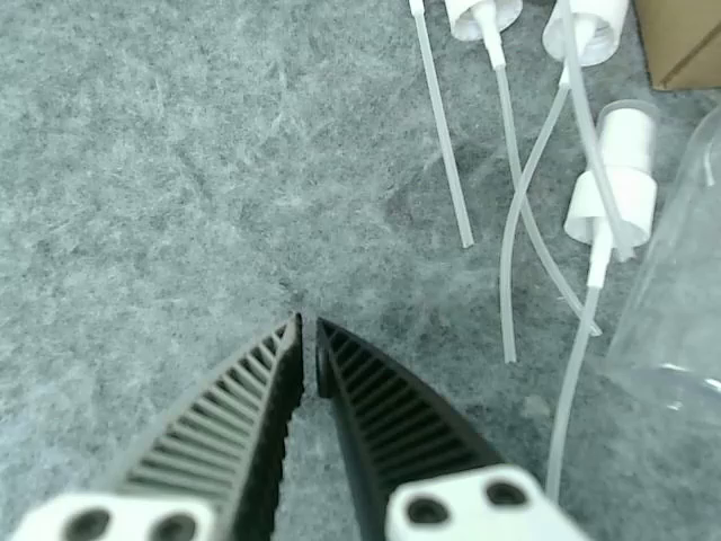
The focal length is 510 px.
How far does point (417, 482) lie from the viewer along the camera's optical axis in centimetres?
8.1

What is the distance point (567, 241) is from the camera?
148 millimetres

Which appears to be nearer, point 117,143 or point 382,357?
point 382,357

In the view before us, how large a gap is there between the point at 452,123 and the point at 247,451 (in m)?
0.114

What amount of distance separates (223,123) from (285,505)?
113 mm

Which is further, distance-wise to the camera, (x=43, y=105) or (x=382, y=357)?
(x=43, y=105)

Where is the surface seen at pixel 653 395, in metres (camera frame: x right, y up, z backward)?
(0.080, -0.033, -0.139)

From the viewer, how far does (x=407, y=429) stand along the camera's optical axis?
93 mm

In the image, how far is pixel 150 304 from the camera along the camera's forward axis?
148 mm

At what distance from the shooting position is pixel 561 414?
13.8cm

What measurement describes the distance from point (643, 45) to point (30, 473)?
22.2 cm

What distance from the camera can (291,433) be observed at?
139 millimetres

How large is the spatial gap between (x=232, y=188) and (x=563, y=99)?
0.106 meters

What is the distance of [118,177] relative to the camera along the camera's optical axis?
156 mm

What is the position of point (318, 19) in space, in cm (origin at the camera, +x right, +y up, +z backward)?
(-1.3, 8.3, -16.6)

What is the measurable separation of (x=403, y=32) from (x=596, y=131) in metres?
0.068

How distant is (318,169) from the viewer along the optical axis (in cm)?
15.5

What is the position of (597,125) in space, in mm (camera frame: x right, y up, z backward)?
(72, 45, -154)

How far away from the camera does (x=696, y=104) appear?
0.516 ft

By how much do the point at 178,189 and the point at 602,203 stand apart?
0.397 feet
